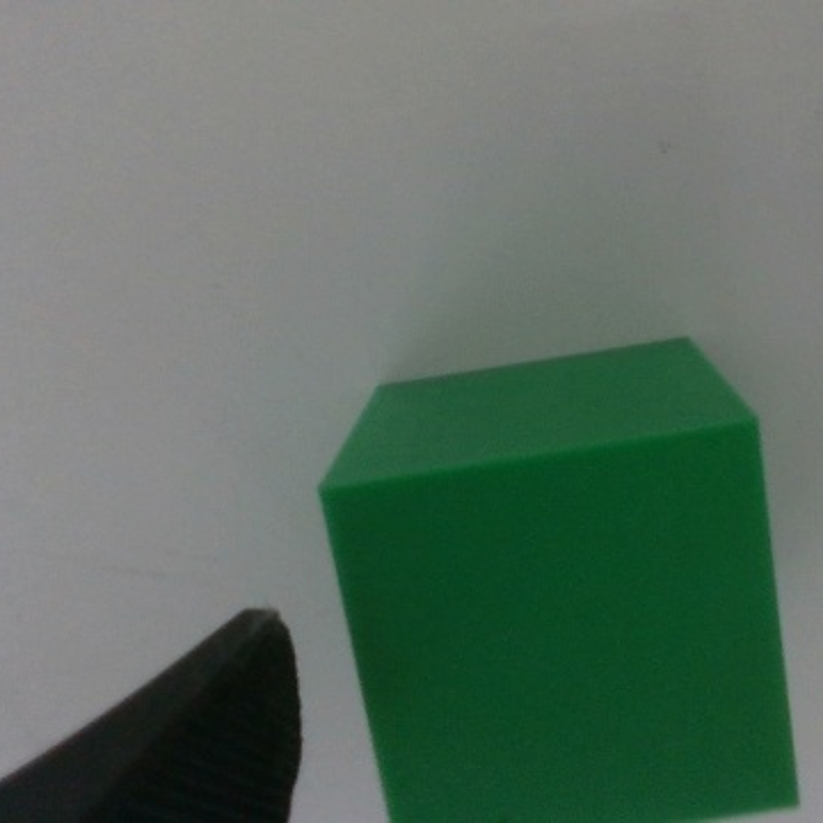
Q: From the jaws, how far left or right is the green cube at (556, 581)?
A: 7 millimetres to the left
